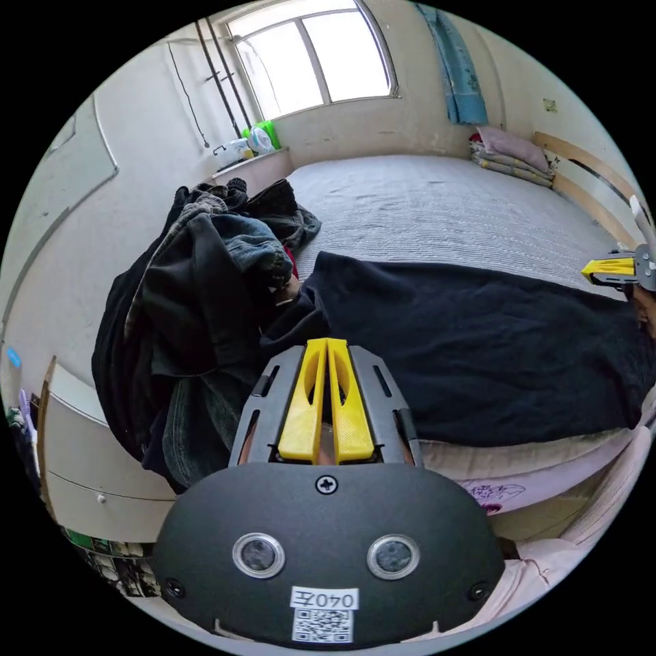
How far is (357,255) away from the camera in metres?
0.409

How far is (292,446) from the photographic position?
62 mm

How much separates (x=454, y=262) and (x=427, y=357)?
25.3 centimetres

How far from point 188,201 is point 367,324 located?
52.4 centimetres

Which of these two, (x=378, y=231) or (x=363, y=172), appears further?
(x=363, y=172)

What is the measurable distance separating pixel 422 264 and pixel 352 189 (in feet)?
2.249

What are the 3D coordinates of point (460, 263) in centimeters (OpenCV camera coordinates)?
(27.1, -14.8, 33.1)

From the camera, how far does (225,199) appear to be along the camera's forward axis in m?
0.359

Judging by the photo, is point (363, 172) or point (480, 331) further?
point (363, 172)

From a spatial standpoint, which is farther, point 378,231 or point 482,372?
point 378,231

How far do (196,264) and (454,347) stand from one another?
320 mm

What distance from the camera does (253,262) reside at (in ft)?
0.629

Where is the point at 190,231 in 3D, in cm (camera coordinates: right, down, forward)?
(-17.3, -12.6, 18.0)

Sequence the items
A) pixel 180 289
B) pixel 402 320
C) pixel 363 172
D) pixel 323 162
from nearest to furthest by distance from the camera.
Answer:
1. pixel 180 289
2. pixel 402 320
3. pixel 363 172
4. pixel 323 162

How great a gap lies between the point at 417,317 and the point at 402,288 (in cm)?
5.8

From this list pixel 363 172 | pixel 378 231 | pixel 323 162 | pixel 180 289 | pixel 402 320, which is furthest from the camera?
pixel 323 162

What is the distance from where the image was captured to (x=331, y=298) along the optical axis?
0.306 meters

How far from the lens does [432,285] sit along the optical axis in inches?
11.11

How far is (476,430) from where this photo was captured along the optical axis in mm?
159

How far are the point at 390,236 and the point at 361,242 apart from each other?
7.7 cm

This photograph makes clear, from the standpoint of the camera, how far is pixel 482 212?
45.9 centimetres

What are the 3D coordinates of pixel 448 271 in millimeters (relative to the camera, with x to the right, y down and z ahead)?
(204, -109, 287)

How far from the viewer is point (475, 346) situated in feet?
0.689
